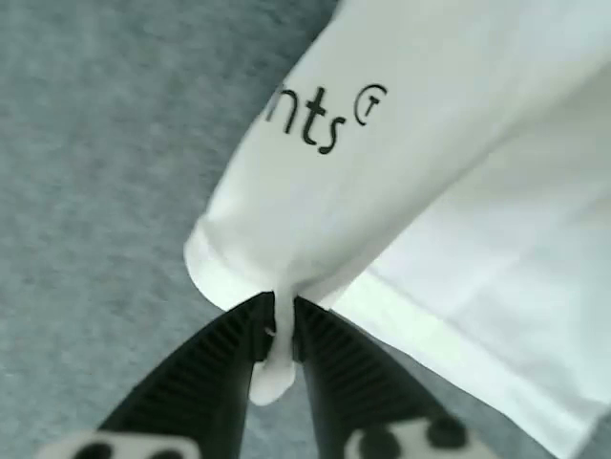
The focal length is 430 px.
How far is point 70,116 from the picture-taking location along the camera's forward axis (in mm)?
229

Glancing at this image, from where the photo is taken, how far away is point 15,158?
251mm

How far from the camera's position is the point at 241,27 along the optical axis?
18.4cm

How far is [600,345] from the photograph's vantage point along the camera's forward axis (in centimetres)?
16.2

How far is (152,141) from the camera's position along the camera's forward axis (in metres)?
0.214

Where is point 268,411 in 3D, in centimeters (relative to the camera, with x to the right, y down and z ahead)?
(-1.8, 9.5, 22.7)

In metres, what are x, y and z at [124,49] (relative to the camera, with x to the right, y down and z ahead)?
(-0.086, -0.087, 0.208)

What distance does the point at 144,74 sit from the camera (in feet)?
0.678

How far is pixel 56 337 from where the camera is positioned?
276 mm

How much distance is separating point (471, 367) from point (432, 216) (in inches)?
2.60

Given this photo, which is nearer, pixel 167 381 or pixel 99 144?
pixel 167 381

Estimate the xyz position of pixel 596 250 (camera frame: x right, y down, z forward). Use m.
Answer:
(0.109, 0.007, 0.161)

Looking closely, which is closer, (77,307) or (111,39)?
(111,39)

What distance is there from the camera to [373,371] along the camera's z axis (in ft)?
0.321

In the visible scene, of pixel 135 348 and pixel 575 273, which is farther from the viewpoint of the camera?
pixel 135 348

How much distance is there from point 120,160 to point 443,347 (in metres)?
0.180

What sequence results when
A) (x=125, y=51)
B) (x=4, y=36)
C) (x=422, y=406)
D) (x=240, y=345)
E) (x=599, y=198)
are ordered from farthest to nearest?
(x=4, y=36) > (x=125, y=51) > (x=599, y=198) > (x=240, y=345) > (x=422, y=406)

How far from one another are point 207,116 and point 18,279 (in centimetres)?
17.9

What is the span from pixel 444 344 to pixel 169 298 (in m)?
0.142

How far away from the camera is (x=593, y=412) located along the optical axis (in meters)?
0.170

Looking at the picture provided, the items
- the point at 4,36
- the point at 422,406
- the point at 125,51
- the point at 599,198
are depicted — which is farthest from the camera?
the point at 4,36

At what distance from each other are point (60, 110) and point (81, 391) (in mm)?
176

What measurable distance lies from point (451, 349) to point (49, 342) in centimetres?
24.8
